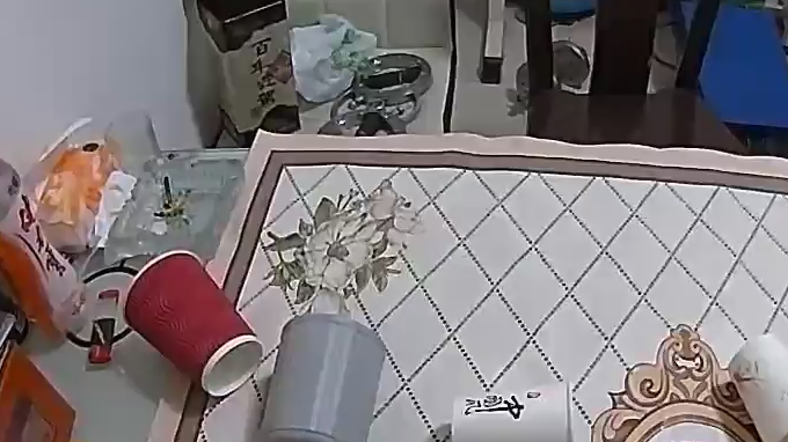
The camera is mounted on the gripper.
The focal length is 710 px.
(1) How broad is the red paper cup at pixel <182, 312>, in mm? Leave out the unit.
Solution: 71
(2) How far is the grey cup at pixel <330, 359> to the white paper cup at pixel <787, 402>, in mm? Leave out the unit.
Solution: 343
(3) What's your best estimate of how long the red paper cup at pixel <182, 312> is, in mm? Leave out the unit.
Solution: 130
